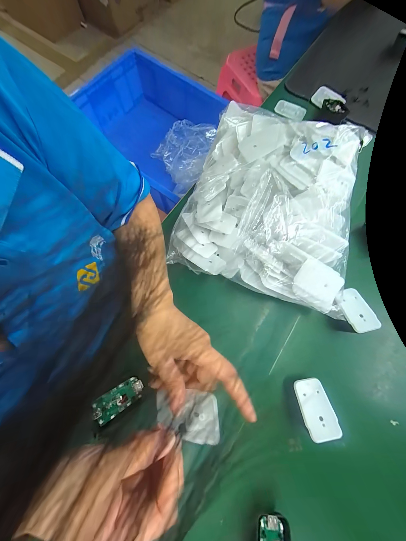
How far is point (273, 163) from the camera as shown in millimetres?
293

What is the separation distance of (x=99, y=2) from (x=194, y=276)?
228.9 centimetres

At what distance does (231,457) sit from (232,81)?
122.7 centimetres

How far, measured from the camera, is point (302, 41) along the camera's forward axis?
59.9 cm

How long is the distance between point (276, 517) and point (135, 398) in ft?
0.774

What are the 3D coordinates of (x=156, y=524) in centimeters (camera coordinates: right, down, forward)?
(-3.3, 18.3, 13.2)

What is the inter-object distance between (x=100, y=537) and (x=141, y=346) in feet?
0.404

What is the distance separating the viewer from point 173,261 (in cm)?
30.1

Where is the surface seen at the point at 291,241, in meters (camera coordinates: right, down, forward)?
(0.125, -0.041, 0.258)

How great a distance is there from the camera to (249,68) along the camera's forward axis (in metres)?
0.780

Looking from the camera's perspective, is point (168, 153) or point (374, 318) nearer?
point (374, 318)

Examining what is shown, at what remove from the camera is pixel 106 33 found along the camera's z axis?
1637mm

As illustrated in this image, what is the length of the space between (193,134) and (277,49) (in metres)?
0.397

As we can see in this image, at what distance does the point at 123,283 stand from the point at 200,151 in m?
0.572

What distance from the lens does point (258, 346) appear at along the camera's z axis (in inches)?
12.14

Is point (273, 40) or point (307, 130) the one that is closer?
point (307, 130)

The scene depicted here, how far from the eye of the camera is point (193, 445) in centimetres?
27.6

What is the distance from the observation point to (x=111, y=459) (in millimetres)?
148

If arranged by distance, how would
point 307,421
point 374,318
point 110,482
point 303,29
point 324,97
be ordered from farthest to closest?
point 303,29 > point 324,97 > point 374,318 > point 307,421 > point 110,482

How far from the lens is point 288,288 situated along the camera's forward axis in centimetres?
27.7

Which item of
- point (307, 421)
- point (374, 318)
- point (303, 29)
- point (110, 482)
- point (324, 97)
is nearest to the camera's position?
point (110, 482)

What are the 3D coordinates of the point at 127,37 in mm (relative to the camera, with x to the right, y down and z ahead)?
(-655, -2025, 1597)

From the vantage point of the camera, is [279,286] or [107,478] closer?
[107,478]
